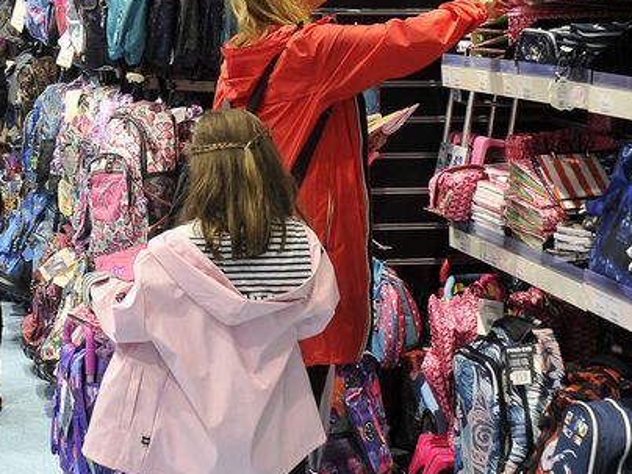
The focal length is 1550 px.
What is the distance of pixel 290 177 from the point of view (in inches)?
138

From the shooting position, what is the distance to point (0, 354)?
257 inches

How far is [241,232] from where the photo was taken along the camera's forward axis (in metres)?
3.37

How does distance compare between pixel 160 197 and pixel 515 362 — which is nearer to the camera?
pixel 515 362

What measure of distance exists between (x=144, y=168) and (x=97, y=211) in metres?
0.21

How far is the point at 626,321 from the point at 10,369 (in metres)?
3.91

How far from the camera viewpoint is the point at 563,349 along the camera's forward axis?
4187mm

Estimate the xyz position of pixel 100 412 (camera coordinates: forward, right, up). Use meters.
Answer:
(3.45, -0.48, -0.39)

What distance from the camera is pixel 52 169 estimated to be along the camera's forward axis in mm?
6270

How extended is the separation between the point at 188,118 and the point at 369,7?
683 mm

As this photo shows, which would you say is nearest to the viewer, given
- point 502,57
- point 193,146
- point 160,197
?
point 193,146

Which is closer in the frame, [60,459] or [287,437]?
[287,437]

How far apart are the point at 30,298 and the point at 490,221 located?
358 centimetres

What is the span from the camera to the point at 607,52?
358 cm

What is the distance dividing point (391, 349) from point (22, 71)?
11.6 ft

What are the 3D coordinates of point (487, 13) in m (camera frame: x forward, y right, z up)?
(3.94, 0.43, 0.57)

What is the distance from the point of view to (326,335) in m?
3.94

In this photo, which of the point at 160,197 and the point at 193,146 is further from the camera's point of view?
the point at 160,197

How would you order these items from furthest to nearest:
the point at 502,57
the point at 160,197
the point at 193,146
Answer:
the point at 160,197 → the point at 502,57 → the point at 193,146

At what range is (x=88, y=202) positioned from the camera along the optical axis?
5.06m

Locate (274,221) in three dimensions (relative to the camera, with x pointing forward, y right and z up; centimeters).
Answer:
(345, -9, 4)

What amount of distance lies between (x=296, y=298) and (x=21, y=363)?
3.61 m

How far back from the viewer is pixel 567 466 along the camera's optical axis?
357 cm
